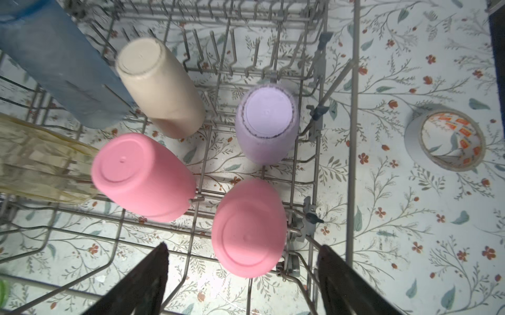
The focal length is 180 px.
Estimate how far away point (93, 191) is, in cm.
25.4
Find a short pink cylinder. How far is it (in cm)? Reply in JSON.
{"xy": [139, 174], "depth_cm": 15.7}
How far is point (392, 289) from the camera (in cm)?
24.6
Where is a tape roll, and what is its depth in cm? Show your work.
Pixel: (444, 137)
Edge pixels: (443, 107), (445, 170)
Size in pixels = √((445 − 443)² + (170 − 107)²) = 63 px
Physical size ≈ 9.1 cm
Distance = focal length × physical size / size in pixels = 180 × 9.1 / 63 = 26.0 cm
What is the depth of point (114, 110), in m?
0.261
